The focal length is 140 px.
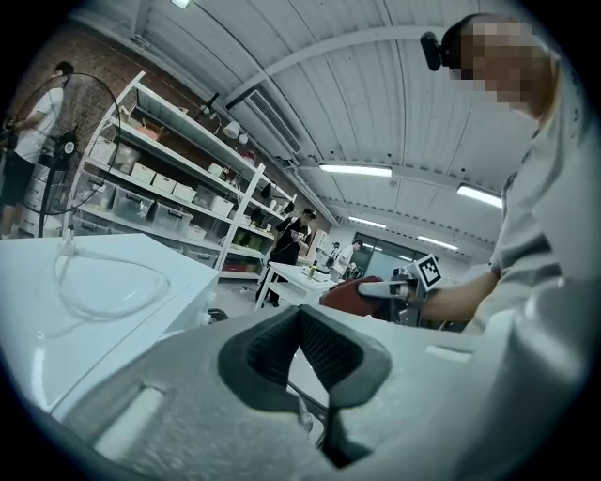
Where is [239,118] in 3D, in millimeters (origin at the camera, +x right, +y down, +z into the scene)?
(-945, -1935, 1795)

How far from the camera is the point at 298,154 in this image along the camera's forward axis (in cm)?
286.7

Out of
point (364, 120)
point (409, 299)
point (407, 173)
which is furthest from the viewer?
point (407, 173)

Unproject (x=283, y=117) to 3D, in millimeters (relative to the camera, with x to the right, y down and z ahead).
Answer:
(-242, -1912, 1845)

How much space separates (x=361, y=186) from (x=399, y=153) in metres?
1.443

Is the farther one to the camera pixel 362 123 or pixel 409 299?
pixel 362 123

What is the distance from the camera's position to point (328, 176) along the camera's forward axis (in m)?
3.283

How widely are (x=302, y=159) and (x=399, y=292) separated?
11.000ft

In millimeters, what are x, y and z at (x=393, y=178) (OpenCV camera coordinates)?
(1817, -1130, 2287)

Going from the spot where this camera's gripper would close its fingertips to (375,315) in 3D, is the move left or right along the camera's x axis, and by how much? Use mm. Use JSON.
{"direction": "right", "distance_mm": 163}

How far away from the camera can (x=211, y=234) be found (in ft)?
7.124

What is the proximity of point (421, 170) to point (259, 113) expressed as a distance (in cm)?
256.0

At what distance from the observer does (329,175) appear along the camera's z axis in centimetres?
321.8

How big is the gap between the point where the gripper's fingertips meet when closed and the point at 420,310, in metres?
0.275

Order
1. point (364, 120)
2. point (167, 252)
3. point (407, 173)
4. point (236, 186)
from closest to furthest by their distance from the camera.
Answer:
point (167, 252) → point (364, 120) → point (407, 173) → point (236, 186)

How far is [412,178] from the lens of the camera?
1661 mm

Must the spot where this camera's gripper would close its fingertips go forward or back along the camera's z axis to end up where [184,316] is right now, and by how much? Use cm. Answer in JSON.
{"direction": "forward", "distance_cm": 7.7}

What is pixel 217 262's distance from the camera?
1879 millimetres

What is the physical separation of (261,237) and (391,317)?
2.668m

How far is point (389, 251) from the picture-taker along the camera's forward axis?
16.103ft

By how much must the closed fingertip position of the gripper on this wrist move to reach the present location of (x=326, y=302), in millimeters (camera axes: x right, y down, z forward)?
(48, 75, 158)

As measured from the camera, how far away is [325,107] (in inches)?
58.76

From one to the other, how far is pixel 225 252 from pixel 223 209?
61.9 centimetres

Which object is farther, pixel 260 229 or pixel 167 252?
pixel 260 229

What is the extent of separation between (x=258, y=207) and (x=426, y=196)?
3225 mm

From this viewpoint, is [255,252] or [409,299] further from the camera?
[255,252]

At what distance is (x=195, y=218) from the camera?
195.5cm
